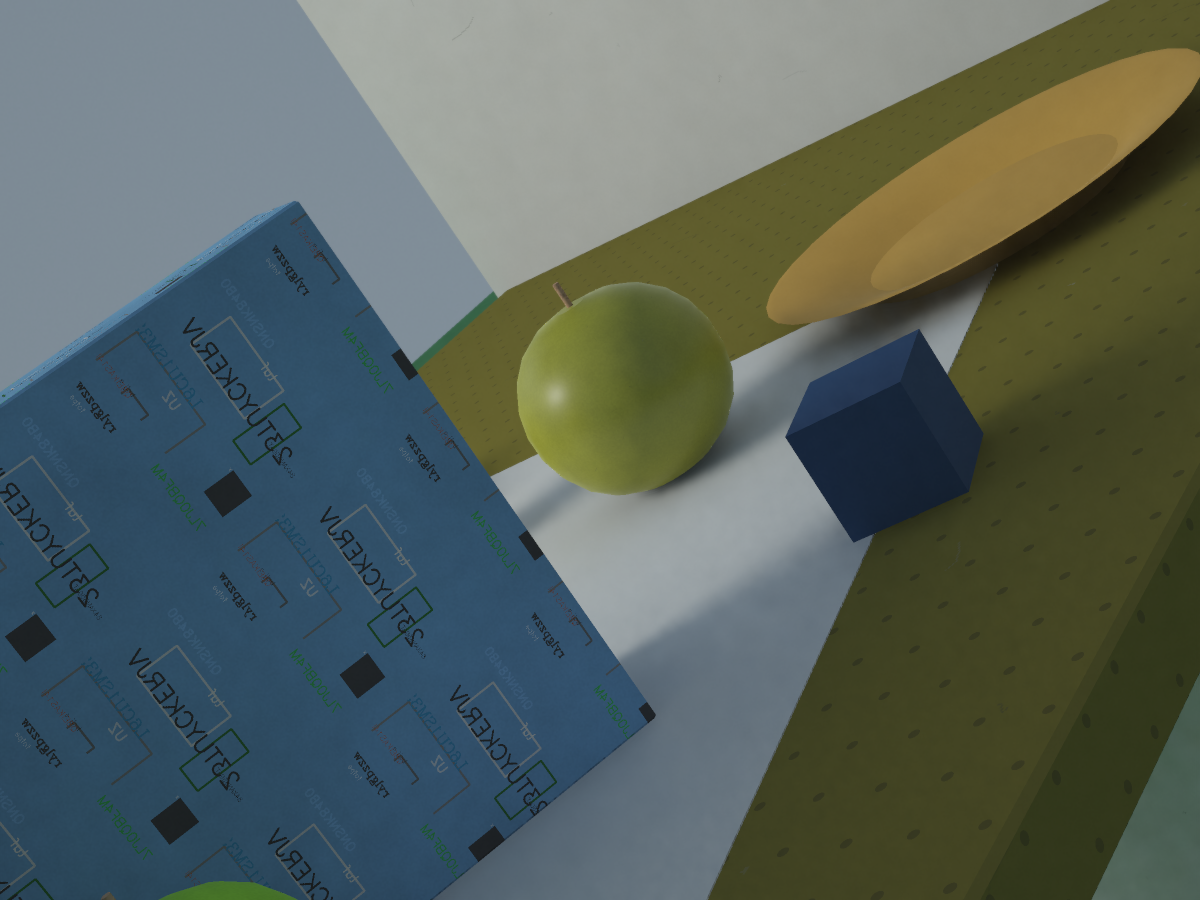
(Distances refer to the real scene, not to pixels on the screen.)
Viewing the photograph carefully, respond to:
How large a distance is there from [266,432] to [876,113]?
709mm

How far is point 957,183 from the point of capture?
0.835 meters

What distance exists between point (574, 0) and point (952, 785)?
872 mm

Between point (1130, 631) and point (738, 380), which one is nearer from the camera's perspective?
point (1130, 631)

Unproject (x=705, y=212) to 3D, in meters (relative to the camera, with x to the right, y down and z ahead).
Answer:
(0.065, -0.146, 1.178)

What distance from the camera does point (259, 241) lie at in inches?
19.39

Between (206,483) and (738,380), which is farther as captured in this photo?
(738,380)

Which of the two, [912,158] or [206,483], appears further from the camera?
[912,158]

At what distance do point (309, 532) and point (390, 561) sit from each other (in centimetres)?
2.3

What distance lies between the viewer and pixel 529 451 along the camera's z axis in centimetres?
90.4

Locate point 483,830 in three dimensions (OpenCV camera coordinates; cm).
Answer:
(-3.2, 10.4, 52.1)

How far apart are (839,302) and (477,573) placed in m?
0.291

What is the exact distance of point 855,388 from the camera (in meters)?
0.555

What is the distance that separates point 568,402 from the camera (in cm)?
69.0

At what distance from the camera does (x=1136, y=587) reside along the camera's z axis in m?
0.440

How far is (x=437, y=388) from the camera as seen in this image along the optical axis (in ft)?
3.917

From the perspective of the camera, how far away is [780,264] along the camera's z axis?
93.5 cm

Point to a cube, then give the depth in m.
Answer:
(886,437), 0.545 m
